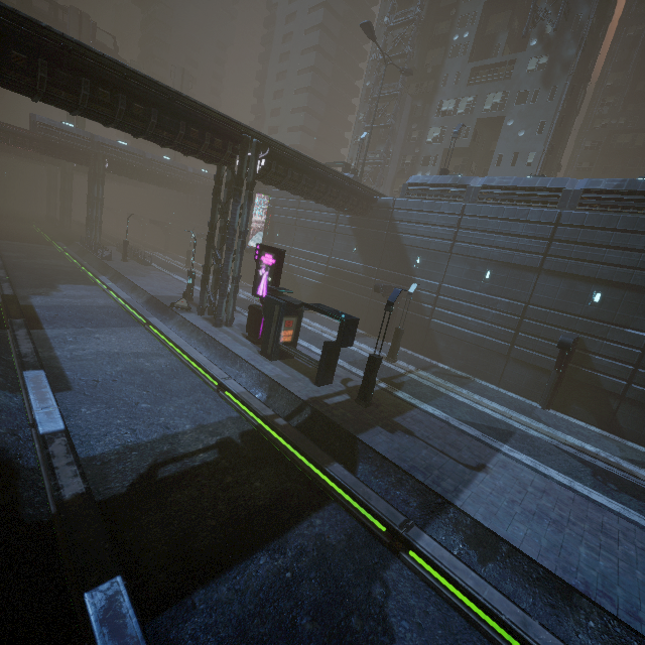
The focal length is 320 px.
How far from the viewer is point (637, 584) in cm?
852

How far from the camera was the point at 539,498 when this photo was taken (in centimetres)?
1119

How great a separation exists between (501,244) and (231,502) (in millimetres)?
22132

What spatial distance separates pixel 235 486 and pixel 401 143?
44992mm

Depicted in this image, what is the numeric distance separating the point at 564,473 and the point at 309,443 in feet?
34.7

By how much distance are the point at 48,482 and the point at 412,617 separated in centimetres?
989

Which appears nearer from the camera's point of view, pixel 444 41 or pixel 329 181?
pixel 329 181

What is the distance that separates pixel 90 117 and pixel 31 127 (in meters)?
32.6

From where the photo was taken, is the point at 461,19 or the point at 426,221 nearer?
the point at 426,221

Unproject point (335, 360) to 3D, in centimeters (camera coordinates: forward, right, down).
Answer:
(1636, 64, 192)

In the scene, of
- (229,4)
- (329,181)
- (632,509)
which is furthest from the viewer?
(229,4)

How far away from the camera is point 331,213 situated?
3253 cm

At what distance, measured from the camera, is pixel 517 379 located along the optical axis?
2170 centimetres

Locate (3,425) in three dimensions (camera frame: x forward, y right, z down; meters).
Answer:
(10.16, -10.05, 3.25)

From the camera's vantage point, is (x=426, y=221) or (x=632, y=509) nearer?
(x=632, y=509)

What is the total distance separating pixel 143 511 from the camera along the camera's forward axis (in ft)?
28.5

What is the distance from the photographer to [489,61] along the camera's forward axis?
115 feet

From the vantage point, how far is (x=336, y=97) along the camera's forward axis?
5781 cm

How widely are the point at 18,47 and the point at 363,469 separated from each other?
1998 centimetres

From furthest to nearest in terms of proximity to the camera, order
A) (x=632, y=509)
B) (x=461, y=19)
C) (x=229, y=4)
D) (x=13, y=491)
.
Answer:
(x=229, y=4), (x=461, y=19), (x=632, y=509), (x=13, y=491)

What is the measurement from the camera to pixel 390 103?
138 feet

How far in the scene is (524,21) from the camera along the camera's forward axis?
120 feet

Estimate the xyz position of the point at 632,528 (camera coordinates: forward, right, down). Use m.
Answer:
(10.69, 10.27, 6.83)
